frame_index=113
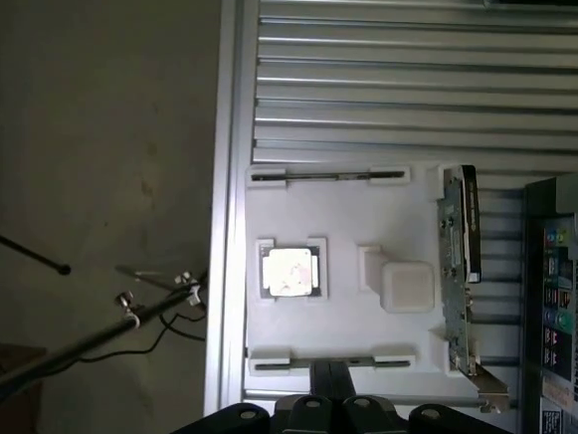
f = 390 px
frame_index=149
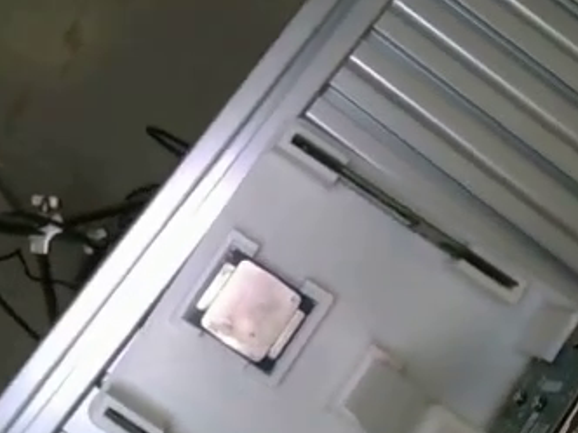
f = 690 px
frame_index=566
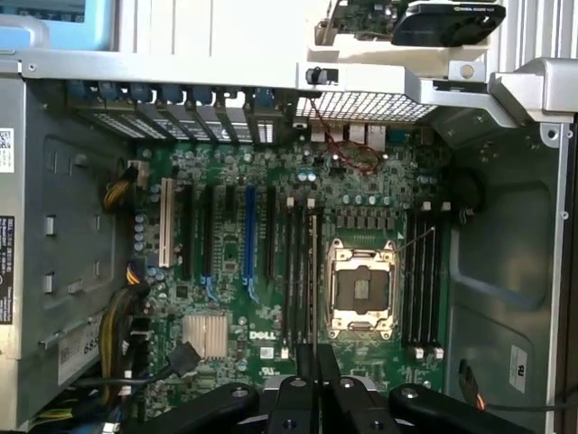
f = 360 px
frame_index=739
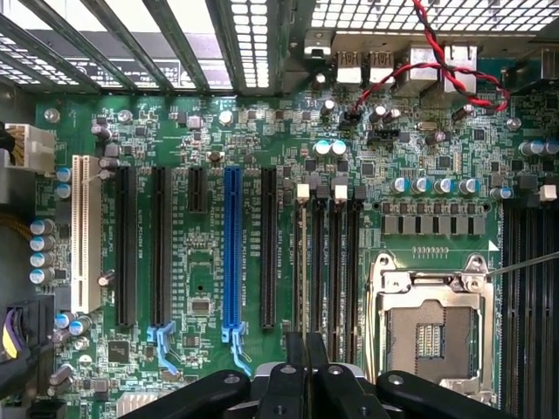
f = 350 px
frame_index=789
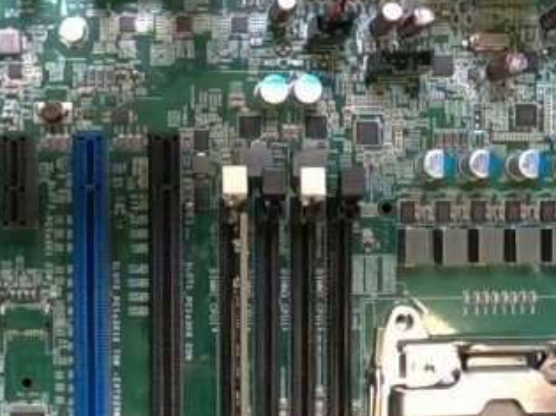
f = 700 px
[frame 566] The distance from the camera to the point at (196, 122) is 284 mm.
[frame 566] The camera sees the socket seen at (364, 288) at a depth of 367 mm.
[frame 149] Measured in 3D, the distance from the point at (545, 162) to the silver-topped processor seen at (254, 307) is 180 mm.
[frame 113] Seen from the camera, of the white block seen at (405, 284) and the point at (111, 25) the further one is the point at (111, 25).
